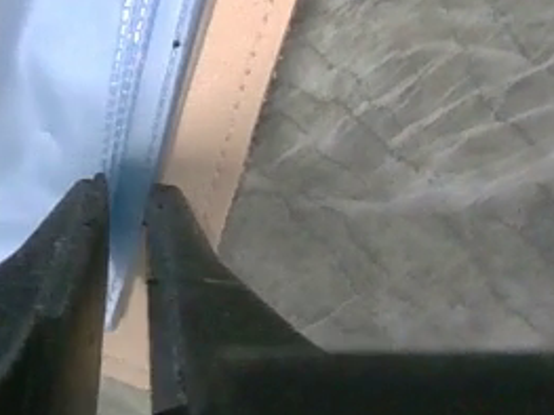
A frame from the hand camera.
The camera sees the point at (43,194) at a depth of 15.1 cm.
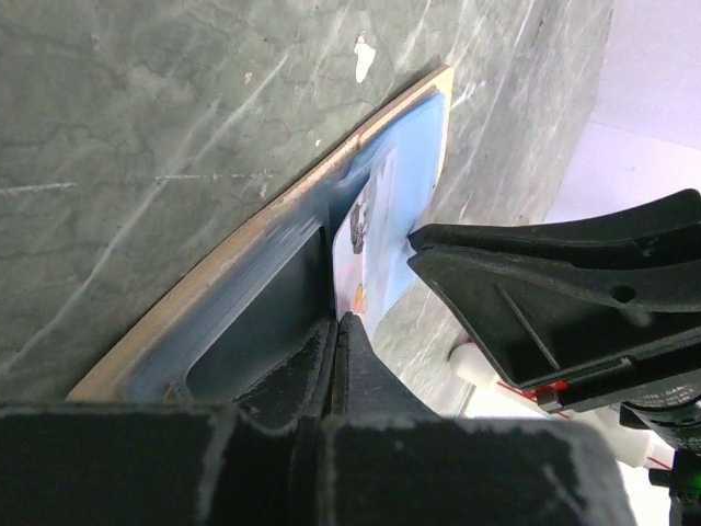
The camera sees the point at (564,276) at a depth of 16.8 cm.
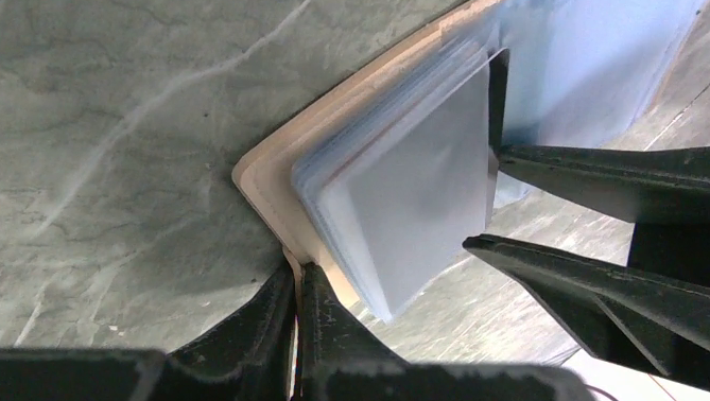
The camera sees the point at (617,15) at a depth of 13.0 cm.
